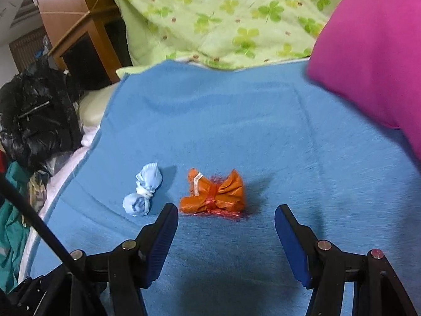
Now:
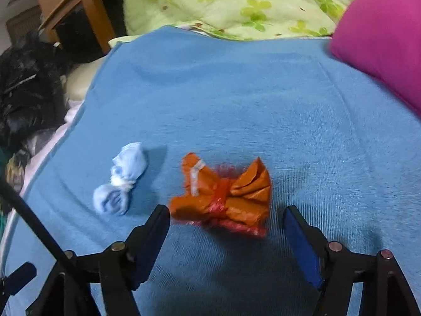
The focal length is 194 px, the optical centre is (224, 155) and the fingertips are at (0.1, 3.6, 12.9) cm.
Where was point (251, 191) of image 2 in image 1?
[231, 190]
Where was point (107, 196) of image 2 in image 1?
[135, 201]
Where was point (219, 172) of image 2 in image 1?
[212, 180]
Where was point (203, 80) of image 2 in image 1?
[201, 110]
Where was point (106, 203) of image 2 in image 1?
[135, 205]
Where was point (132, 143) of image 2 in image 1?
[150, 164]
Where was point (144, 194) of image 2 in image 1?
[161, 200]
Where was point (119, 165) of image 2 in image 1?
[141, 180]
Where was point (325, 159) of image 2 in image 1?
[287, 167]
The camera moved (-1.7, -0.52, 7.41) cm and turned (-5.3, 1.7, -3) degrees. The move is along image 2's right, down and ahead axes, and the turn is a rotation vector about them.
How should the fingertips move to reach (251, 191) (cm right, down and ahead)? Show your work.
In image 1: (231, 190)
Lens distortion: small
With the camera's turn undone = (231, 190) rotated by (5.3, -1.7, 3) degrees = (224, 172)
Disparity in x = 224 - 251 = -27 px
Pixels from centre = 224 - 224 = 0 px
Depth = (focal length * move right - pixels from centre * move ahead) / disparity = (194 * (-1.7) - 0 * 7.41) / (-27) = (-329.8 - 0) / (-27) = -329.8 / (-27) = 12.2 cm
Right of the camera = (x - centre x) * depth / focal length = (251 - 224) * 12.2 / 194 = 1.7 cm
Down from the camera = (y - centre y) * depth / focal length = (191 - 155) * 12.2 / 194 = 2.3 cm
Offset = (right, down, depth) - fingertips = (1.7, 2.3, 12.2) - (0.1, 3.6, 12.9) = (1.6, -1.3, -0.7) cm
Is that point where the fingertips would close? maybe
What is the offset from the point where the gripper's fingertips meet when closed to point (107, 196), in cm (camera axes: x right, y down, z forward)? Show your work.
In image 1: (135, 201)
Lens distortion: too large to triangulate
Estimated depth ~ 14.1 cm
Right of the camera ~ -10.0 cm
Down from the camera ~ 3.6 cm
Offset = (right, down, depth) - fingertips = (-10.0, 3.6, 14.1) - (0.1, 3.6, 12.9) = (-10.1, 0.0, 1.2) cm
Is that point where the fingertips would close? no
